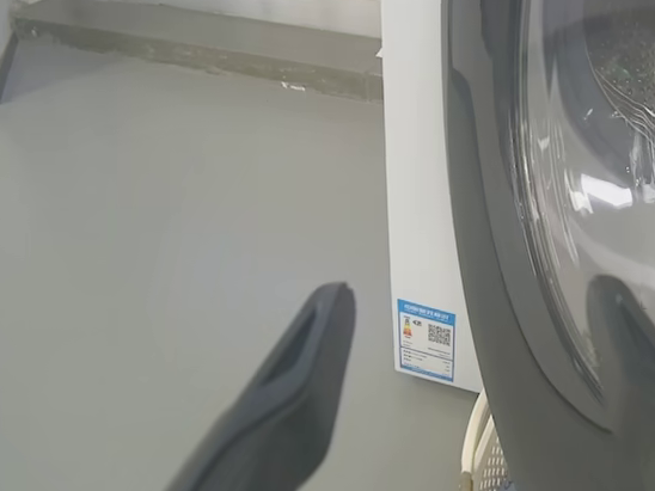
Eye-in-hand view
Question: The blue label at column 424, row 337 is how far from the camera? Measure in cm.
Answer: 62.2 cm

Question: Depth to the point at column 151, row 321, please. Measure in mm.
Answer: 815 mm

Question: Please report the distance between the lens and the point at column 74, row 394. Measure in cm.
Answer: 73.4 cm

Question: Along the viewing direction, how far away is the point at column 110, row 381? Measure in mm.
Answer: 744 mm

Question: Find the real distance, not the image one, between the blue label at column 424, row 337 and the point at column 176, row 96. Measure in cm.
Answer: 95.0 cm

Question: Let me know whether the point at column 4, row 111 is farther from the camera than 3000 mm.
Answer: no

